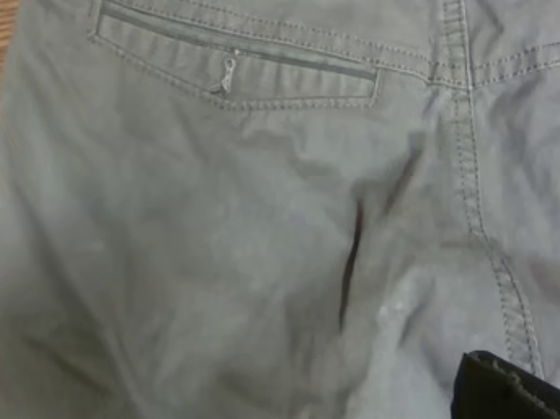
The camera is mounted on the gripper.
Depth-wise, along the approach, the slit back pocket at (245, 74) lies in front of the fingers by 0.181 metres.
Looking down the gripper's axis, the fingertips are behind the mid-grey woven shorts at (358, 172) by 0.156 metres.
To line the gripper up with the mid-grey woven shorts, it needs to move 0.072 metres to the right.
The alignment correction needed for the slit back pocket at (245, 74) in the gripper frame is 0.019 metres to the right and 0.007 metres up.
